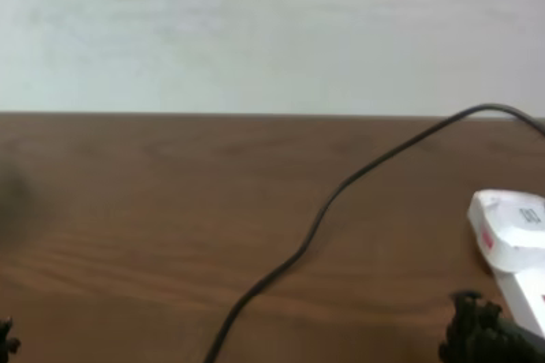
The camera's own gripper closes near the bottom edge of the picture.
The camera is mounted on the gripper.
<question>Distance the end effector must still advance to come level with the white plug near (541, 247) (cm)? Return JSON.</question>
<answer>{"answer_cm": 17.2}</answer>
<question>Which way to the white plug near (541, 247) from the tool tip, left or right? Return JSON.</question>
<answer>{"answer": "right"}</answer>
